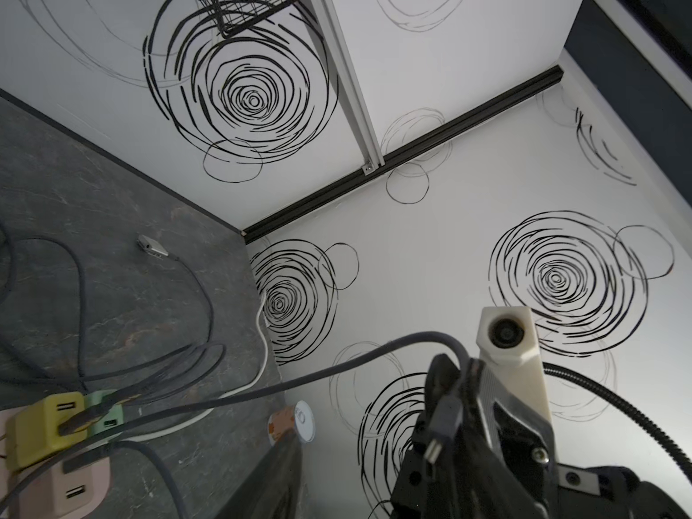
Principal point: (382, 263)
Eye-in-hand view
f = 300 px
How far and in which direction is the plug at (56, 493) from the gripper's fingertips? Give it as x, y, z in centimeters using camera axes x forward, y right, z up.
Answer:
(12.3, -23.9, -10.4)
How would the fingertips need to move, in centimeters along the camera axes x forward, y right, z up, to reach the yellow adapter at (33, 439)? Give x, y, z.
Answer:
(13.4, -26.8, -7.2)
